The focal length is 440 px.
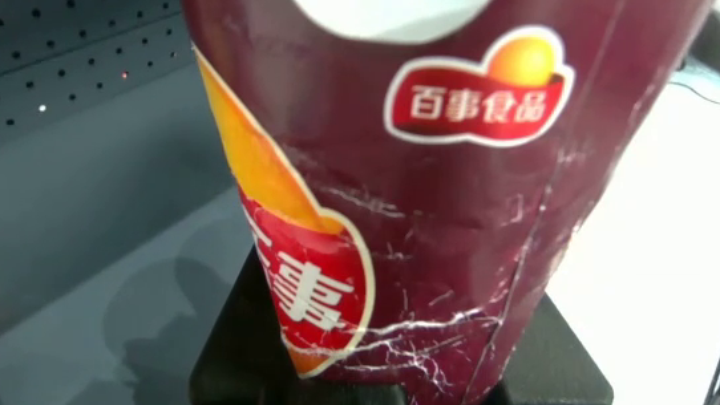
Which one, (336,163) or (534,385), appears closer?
(336,163)

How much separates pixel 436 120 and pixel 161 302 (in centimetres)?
26.9

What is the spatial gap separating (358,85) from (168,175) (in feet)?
1.071

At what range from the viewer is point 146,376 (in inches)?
9.27

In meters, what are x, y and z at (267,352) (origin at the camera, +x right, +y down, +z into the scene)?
(-0.015, 0.025, 0.071)

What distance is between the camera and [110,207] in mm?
299

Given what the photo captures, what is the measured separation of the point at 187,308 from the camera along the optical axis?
0.267 m

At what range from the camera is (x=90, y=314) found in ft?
0.820

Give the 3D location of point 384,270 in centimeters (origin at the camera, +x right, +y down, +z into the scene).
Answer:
(0.3, 0.8, 5.2)

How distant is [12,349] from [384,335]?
26.5 cm

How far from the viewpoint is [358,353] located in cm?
6.1

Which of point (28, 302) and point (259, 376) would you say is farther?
point (28, 302)

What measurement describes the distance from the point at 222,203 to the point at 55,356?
0.143 metres

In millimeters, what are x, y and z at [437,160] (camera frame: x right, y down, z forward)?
(8, -4, 44)

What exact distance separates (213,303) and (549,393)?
242 mm

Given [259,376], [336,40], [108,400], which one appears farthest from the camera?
[108,400]

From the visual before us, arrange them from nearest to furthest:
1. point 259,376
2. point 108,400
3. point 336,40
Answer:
point 336,40 → point 259,376 → point 108,400

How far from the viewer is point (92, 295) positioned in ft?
0.844

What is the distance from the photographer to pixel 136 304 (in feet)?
0.854

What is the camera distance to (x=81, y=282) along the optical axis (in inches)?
10.28

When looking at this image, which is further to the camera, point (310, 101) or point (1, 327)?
point (1, 327)

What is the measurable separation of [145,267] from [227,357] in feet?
0.790

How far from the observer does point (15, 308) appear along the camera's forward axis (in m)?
0.241
